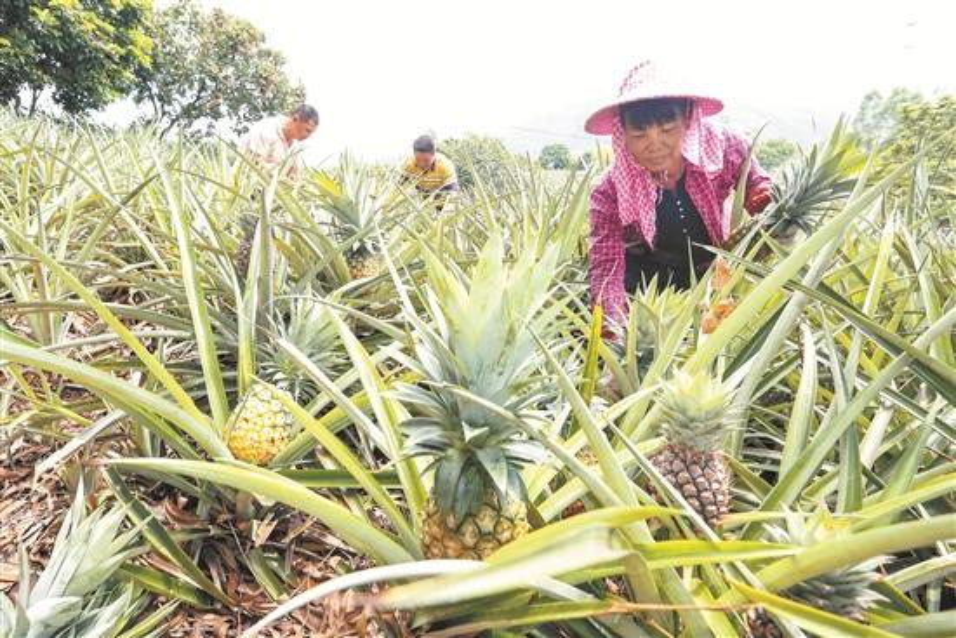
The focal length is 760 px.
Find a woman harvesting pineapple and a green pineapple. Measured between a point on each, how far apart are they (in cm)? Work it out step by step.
Woman harvesting pineapple: at (663, 186), depth ≈ 221.8 cm
Green pineapple: at (463, 426), depth ≈ 101.9 cm
Gap in the image plane ≈ 77.0 cm
Depth gap = 221.8 - 101.9 = 119.9 cm
Straight-line distance = √(gap in the image plane² + depth gap²) = √(77.0² + 119.9²) = 142.5 cm
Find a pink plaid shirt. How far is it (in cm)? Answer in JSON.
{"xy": [645, 211], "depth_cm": 219.9}
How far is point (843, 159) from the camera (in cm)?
174.4
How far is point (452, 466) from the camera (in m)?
1.02
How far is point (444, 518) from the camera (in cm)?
104.0
